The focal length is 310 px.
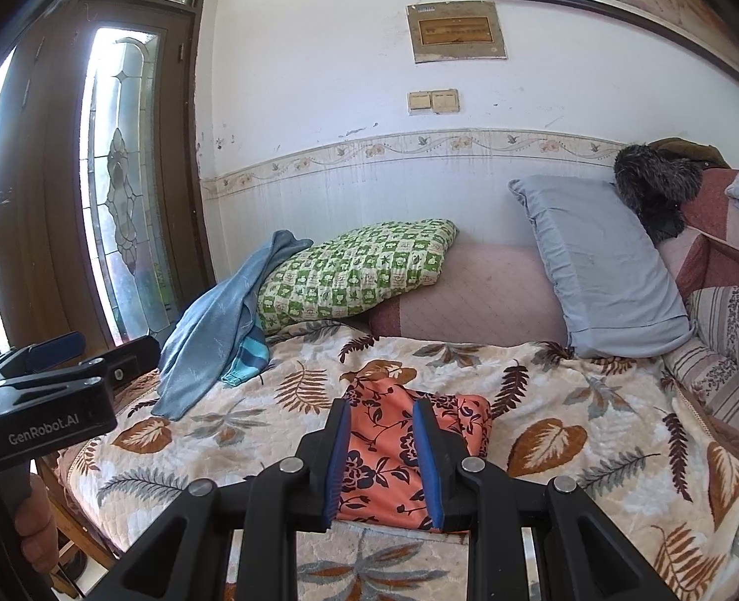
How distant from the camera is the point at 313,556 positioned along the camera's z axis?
250mm

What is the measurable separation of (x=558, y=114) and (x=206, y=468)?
4.199 ft

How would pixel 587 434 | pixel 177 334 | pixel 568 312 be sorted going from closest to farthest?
pixel 587 434, pixel 568 312, pixel 177 334

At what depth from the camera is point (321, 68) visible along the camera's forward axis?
3.044 ft

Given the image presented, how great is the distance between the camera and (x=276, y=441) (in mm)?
452

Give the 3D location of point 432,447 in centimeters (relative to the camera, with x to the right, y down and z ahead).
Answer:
(1.9, 4.4, 8.2)

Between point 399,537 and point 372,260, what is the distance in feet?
1.958

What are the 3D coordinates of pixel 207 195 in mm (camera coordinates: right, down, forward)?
(-746, -497, 1208)

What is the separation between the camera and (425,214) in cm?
99.2

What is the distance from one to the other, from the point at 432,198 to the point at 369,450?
2.743 feet

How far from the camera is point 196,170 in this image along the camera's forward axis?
3.698 ft

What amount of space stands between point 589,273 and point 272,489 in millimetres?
711

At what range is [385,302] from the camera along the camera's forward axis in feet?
2.635

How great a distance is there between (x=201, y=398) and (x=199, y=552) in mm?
648

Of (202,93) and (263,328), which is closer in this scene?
(263,328)

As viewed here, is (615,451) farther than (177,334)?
No

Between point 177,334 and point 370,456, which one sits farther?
point 177,334

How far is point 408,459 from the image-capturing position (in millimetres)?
347

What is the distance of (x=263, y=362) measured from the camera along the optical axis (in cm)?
68.6

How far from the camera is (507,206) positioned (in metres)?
0.888

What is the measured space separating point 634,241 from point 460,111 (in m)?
0.664

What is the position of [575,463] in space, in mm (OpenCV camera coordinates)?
(305, 235, 326)

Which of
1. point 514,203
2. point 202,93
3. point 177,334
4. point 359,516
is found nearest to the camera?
point 359,516
